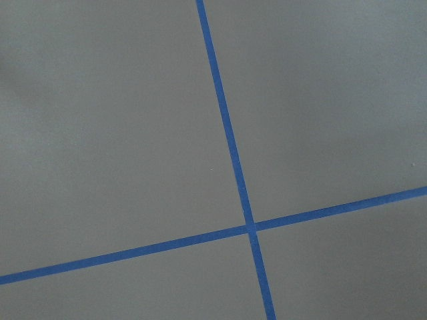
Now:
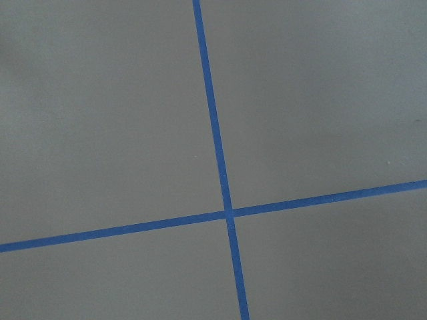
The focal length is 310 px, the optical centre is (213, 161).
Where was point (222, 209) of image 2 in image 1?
[243, 223]
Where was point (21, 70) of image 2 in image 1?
[24, 90]
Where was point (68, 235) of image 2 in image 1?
[81, 260]
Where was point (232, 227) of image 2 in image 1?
[255, 241]
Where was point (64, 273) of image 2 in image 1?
[79, 302]
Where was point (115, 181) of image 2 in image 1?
[128, 200]
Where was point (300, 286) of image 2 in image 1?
[332, 301]
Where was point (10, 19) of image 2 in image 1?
[11, 39]
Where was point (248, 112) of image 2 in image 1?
[263, 120]
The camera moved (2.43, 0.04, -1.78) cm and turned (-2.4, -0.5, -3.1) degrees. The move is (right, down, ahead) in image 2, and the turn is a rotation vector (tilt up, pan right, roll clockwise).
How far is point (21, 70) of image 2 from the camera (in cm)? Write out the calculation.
Same point in image 1: (24, 90)
Lens distortion: small
With the camera's turn undone = (24, 90) rotated by (2.4, 0.5, 3.1) degrees = (30, 66)
Shift in x = 30 − 21 = 9 px, too small to triangulate
Depth ≈ 43.4 cm
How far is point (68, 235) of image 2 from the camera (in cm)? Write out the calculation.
Same point in image 1: (81, 260)
Lens distortion: small
With the camera's turn undone = (81, 260) rotated by (2.4, 0.5, 3.1) degrees = (81, 238)
Shift in x = 81 − 68 = 13 px
Pixels from centre = 81 − 213 = -132 px
Depth = (focal length × move right − pixels from centre × move ahead) / shift = (310 × 2.43 − (-132) × (-1.78)) / 13 = (753.3 − 234.96) / 13 = 518.34 / 13 = 39.9 cm
